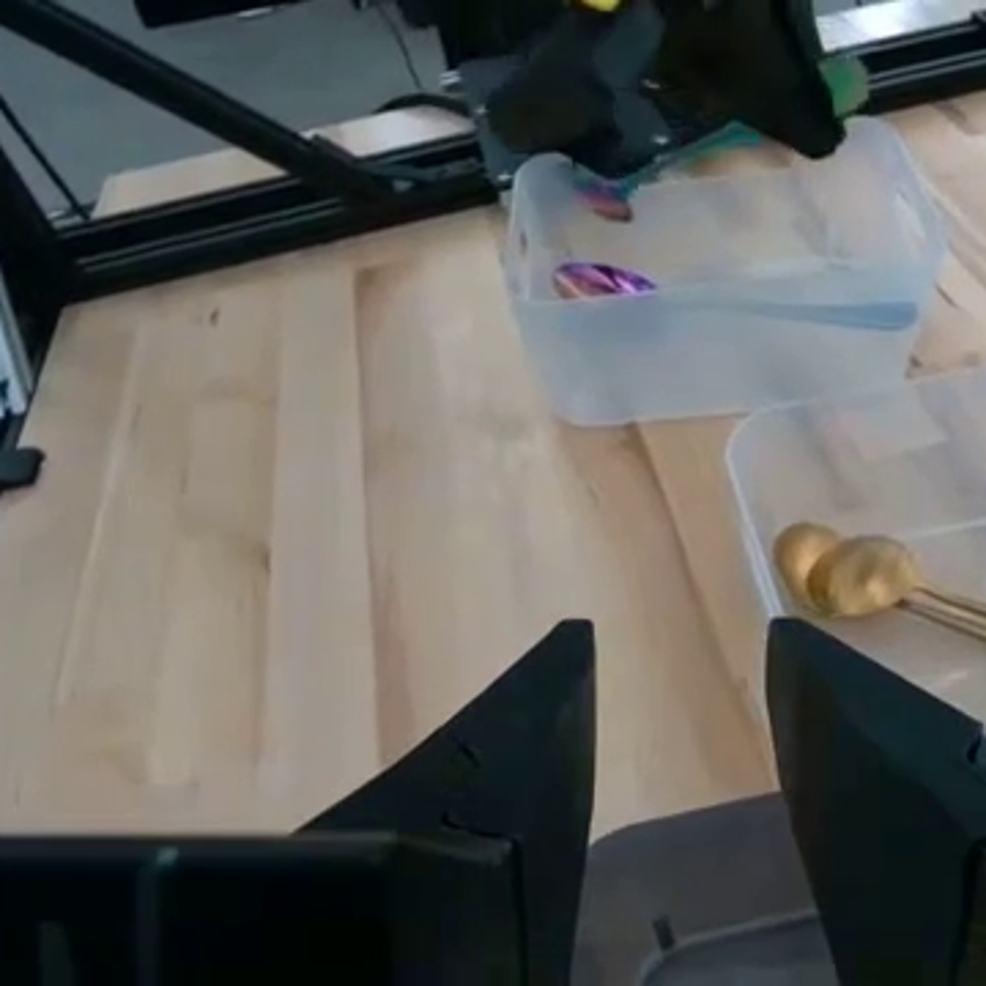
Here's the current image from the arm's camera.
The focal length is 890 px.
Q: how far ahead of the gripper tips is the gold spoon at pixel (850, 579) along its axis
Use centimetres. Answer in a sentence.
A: Looking down the gripper's axis, the fingertips are behind the gold spoon at pixel (850, 579) by 22.3 cm.
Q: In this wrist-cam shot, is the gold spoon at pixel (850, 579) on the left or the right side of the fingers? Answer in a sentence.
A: In the photo, the gold spoon at pixel (850, 579) is found to the right of the gripper.
